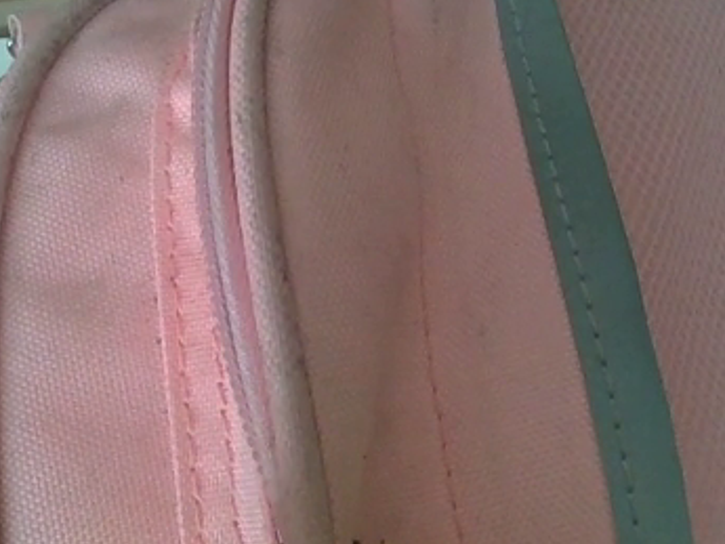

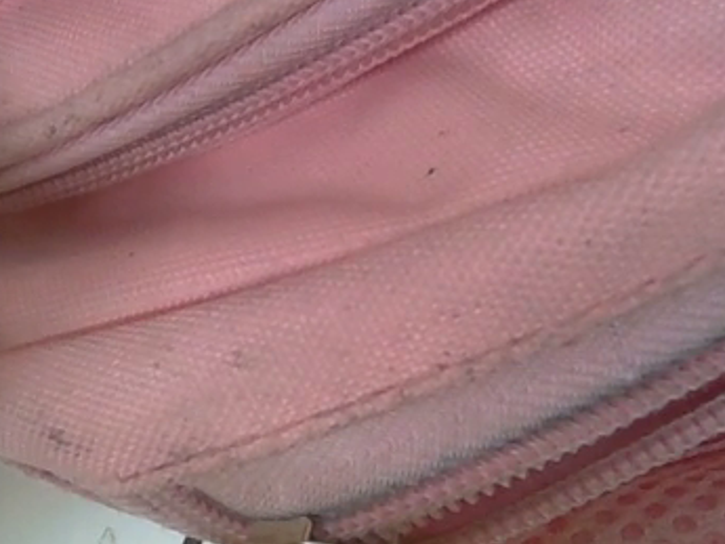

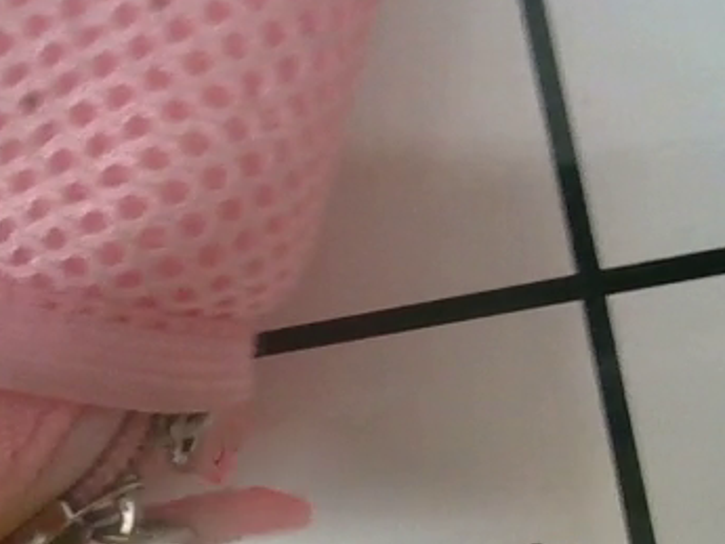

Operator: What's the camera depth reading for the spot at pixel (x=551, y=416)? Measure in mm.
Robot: 127 millimeters.
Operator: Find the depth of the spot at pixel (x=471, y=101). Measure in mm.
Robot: 132 millimeters.
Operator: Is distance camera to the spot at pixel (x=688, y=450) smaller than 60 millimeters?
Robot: No.
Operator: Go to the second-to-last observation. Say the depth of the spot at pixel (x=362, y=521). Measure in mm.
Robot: 82 millimeters.
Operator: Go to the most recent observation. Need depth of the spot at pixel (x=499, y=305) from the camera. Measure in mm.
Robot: 130 millimeters.
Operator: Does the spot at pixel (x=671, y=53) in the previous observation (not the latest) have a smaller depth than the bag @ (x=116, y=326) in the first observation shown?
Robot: Yes.
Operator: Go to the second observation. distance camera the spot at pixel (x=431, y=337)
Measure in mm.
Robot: 78 millimeters.
